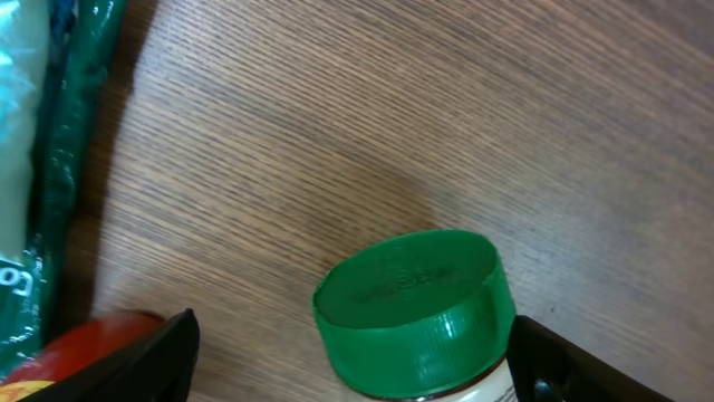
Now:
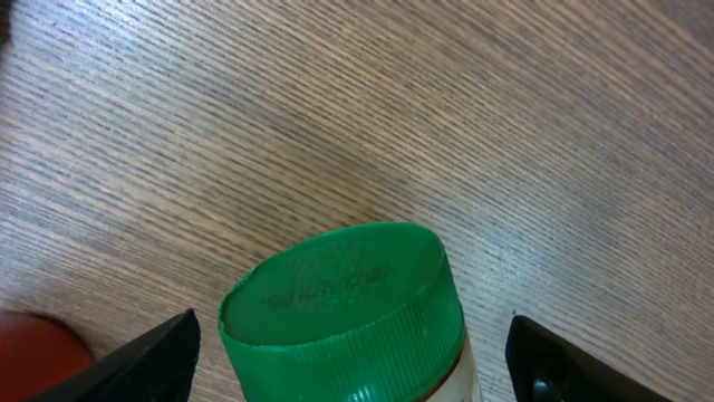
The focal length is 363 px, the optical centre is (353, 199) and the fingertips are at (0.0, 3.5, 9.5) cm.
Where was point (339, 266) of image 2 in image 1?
[407, 268]
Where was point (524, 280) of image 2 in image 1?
[561, 280]
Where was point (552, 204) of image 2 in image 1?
[585, 212]
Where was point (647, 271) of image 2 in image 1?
[679, 271]
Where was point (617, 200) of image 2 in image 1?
[646, 207]
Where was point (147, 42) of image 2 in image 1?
[238, 87]
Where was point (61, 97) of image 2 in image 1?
[169, 134]
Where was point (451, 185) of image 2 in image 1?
[492, 197]
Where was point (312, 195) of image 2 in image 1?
[372, 209]
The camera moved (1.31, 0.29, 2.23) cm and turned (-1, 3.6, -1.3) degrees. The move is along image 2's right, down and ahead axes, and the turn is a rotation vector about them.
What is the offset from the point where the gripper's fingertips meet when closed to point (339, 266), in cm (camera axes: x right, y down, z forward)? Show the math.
Match in image 1: (407, 268)
Lens distortion: small
With the camera's turn undone = (407, 268) rotated by (1, -3.6, 1.3) degrees = (382, 262)
Parallax in x = 382 - 339 = 43 px
Pixels from centre = 382 - 353 = 29 px
Depth = (focal length * move right - pixels from centre * move ahead) / parallax = (363 * 1.31 - 29 * 2.23) / 43 = (475.53 - 64.67) / 43 = 410.86 / 43 = 9.6 cm
Right of the camera = (x - centre x) * depth / focal length = (339 - 353) * 9.6 / 363 = -0.4 cm
Down from the camera = (y - centre y) * depth / focal length = (266 - 199) * 9.6 / 363 = 1.8 cm
From the fingertips = (right, down, depth) - fingertips = (-0.4, 1.8, 9.6) - (0.0, 3.5, 9.5) = (-0.4, -1.7, 0.1) cm
Between the fingers? maybe
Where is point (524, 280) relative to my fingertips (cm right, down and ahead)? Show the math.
Match in image 1: (561, 280)
Lens distortion: small
With the camera's turn undone = (561, 280) rotated by (1, -3.6, 1.3) degrees = (529, 275)
Parallax in x = 529 - 524 = 5 px, too small to triangulate
Estimated depth: about 14.9 cm
Right of the camera = (x - centre x) * depth / focal length = (524 - 353) * 14.9 / 363 = 7.0 cm
Down from the camera = (y - centre y) * depth / focal length = (280 - 199) * 14.9 / 363 = 3.3 cm
From the fingertips = (right, down, depth) - fingertips = (7.0, 3.3, 14.9) - (0.0, 3.5, 9.5) = (7.0, -0.2, 5.4) cm
Between the fingers? no
